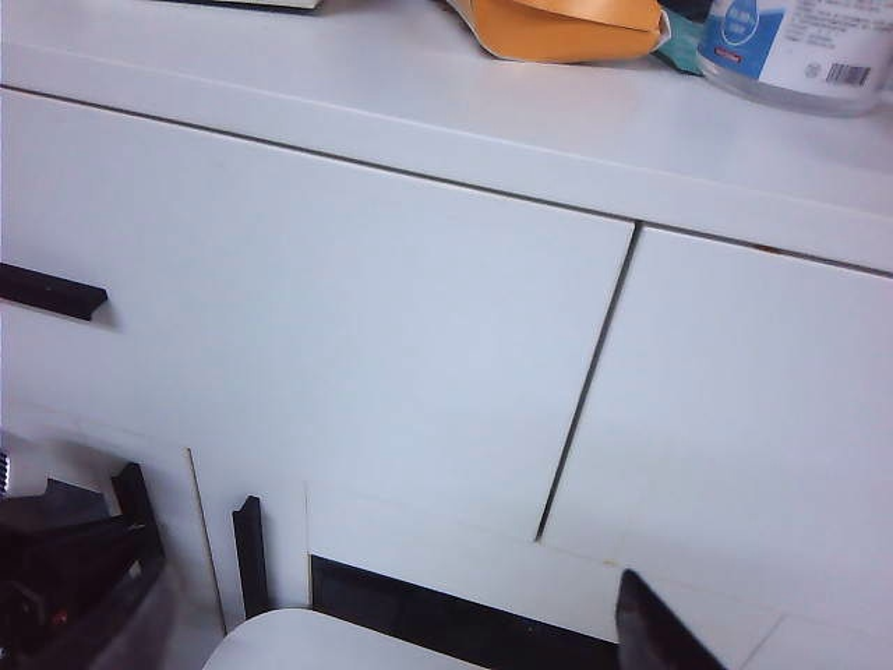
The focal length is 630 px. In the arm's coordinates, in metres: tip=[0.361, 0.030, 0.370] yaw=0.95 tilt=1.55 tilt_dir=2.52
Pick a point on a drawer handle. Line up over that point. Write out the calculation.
Drawer handle: at (35, 289)
Spot straight below the gripper: (395, 580)
Error right in the picture ~ -0.180 m
Error up in the picture ~ 0.192 m
Picture right, in the arm's axes = (cos(yaw), sin(yaw)) = (cos(0.95), sin(0.95)) = (0.582, 0.813)
Picture up, in the arm's axes = (-sin(yaw), cos(yaw)) = (-0.813, 0.582)
Move = error right * picture right + error up * picture up = -0.180 * (0.582, 0.813) + 0.192 * (-0.813, 0.582) = (-0.261, -0.035) m
Goal = tip + move = (0.361, 0.030) + (-0.261, -0.035) = (0.100, -0.005) m
Distance to move = sqrt((-0.261)**2 + (-0.035)**2) = 0.263 m
Lined up before moving (within 0.02 m)? 0.263 >= 0.02, so no
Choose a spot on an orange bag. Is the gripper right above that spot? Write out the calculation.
Orange bag: at (550, 31)
Spot straight below the gripper: (395, 580)
Error right in the picture ~ 0.041 m
Error up in the picture ~ 0.247 m
Picture right, in the arm's axes = (cos(yaw), sin(yaw)) = (cos(0.95), sin(0.95)) = (0.582, 0.813)
Picture up, in the arm's axes = (-sin(yaw), cos(yaw)) = (-0.813, 0.582)
Move = error right * picture right + error up * picture up = 0.041 * (0.582, 0.813) + 0.247 * (-0.813, 0.582) = (-0.177, 0.177) m
Goal = tip + move = (0.361, 0.030) + (-0.177, 0.177) = (0.184, 0.207) m
Distance to move = sqrt((-0.177)**2 + 0.177**2) = 0.250 m
Lined up (within 0.02 m)? 0.250 >= 0.02, so no
